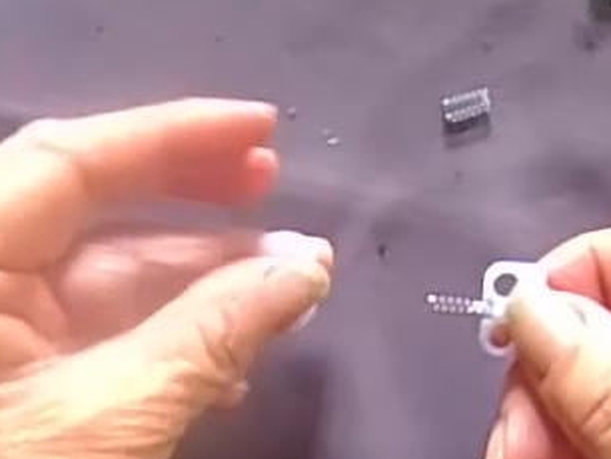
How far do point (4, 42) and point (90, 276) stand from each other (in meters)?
0.070

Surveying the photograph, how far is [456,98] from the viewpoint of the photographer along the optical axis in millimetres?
278

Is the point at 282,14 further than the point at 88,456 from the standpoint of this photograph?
Yes

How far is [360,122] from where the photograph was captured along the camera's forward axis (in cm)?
28.0

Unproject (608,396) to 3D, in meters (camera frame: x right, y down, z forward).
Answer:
(0.053, 0.029, 0.197)

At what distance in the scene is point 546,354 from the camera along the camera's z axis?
0.687 ft

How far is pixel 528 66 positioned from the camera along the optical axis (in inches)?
10.96

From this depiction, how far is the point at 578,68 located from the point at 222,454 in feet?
0.415

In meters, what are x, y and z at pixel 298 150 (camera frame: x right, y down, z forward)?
(-0.002, -0.019, 0.280)

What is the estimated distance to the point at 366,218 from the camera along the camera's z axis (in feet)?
0.908

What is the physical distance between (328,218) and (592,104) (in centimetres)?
7.1

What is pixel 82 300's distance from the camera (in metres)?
0.248

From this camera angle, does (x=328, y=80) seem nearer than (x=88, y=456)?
No

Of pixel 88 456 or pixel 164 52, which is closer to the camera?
pixel 88 456

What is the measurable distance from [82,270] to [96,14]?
70 mm

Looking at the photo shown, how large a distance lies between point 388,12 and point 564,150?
0.055 m

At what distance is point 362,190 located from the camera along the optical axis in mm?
278

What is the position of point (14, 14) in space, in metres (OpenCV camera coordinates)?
(-0.070, -0.052, 0.283)

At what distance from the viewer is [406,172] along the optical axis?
279mm

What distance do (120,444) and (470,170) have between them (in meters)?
0.111

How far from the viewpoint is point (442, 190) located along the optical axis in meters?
0.278
